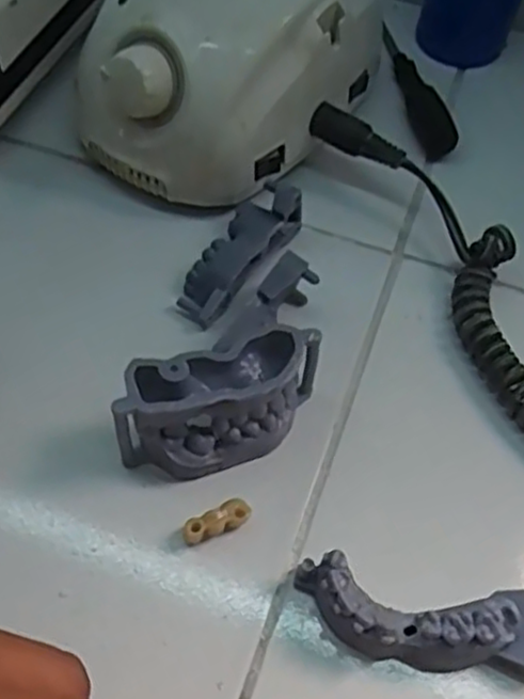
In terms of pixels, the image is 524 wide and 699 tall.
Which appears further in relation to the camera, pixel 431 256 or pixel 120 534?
pixel 431 256

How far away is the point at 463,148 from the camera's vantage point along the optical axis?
15.88 inches

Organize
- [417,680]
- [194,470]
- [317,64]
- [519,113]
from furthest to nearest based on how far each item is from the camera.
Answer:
[519,113]
[317,64]
[194,470]
[417,680]

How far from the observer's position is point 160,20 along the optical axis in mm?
334

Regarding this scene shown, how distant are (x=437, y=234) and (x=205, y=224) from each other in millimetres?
109

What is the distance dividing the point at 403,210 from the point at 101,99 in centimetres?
14.9

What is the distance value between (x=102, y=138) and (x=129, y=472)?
0.160m

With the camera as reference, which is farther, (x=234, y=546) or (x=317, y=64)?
(x=317, y=64)

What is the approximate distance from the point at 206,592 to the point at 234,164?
7.26 inches

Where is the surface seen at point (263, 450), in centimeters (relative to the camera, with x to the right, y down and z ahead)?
(0.0, 4.0, 30.0)

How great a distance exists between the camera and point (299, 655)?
0.261 metres

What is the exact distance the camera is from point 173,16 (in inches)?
13.13

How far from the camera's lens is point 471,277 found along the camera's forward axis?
338 millimetres

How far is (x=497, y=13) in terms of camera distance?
0.418 meters

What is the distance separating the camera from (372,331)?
33.9 cm

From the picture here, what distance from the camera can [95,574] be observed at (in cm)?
27.3

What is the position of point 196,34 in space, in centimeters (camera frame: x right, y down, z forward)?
(-2.8, -13.3, 33.4)

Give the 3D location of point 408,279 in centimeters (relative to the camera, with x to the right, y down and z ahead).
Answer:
(6.6, -3.2, 35.7)

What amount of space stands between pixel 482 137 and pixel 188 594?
0.916ft

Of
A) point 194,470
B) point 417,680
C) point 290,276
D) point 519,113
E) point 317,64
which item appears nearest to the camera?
point 417,680

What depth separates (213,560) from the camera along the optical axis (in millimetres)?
279

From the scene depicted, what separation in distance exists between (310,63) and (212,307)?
0.117 meters

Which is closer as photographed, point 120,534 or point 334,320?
point 120,534
